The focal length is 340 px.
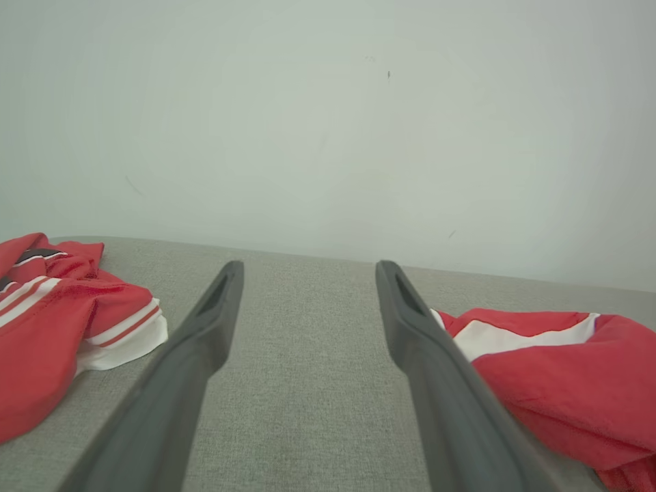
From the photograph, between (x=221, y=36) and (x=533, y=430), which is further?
(x=221, y=36)

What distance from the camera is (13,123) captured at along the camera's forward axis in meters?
0.460

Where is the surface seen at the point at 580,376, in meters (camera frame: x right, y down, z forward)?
(0.159, 0.082, 0.219)

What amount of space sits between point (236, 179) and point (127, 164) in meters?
0.174

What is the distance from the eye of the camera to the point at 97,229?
21.40 inches

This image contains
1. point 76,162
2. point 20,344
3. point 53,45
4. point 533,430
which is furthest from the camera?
point 76,162

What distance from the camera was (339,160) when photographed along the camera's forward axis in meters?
0.532

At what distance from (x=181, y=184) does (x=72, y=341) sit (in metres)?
0.380

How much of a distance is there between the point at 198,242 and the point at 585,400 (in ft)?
1.754

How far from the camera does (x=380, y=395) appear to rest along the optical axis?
0.792 feet

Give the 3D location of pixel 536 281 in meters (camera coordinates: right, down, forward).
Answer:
(0.292, 0.050, 0.487)

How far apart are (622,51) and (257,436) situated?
2.308 feet

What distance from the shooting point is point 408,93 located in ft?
1.635

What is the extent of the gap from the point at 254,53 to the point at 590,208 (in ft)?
2.039

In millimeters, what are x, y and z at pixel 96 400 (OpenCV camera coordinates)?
(-148, 99, 203)

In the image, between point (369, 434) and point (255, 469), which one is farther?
point (369, 434)

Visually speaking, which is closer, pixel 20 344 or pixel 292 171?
pixel 20 344

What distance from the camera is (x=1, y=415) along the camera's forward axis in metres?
0.164

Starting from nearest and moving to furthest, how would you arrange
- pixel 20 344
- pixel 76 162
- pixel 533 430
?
1. pixel 20 344
2. pixel 533 430
3. pixel 76 162

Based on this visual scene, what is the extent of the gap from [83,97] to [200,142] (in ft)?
0.595

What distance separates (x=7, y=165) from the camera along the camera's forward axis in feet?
1.591

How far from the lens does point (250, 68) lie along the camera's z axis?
464 millimetres

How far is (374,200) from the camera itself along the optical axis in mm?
566
